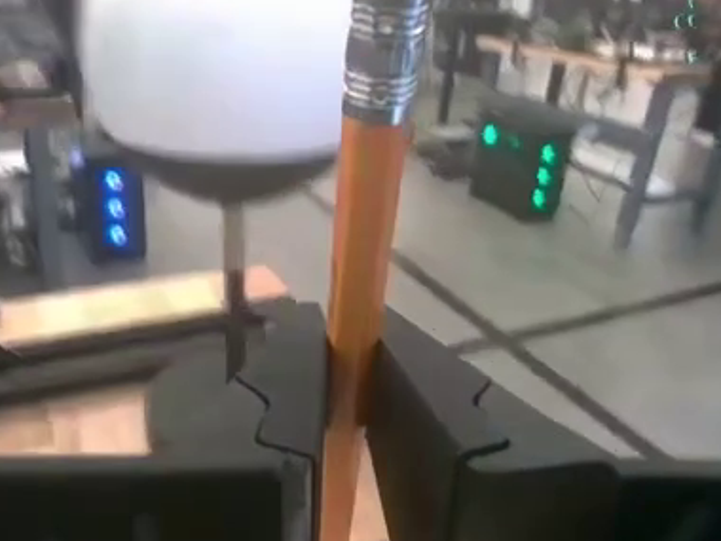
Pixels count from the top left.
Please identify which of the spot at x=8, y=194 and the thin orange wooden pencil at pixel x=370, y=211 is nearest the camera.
the thin orange wooden pencil at pixel x=370, y=211

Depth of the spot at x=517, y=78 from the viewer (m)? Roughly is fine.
4.0 meters

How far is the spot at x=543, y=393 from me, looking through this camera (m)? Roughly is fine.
2.1 meters

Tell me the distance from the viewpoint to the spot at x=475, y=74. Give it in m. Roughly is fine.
4.1 meters

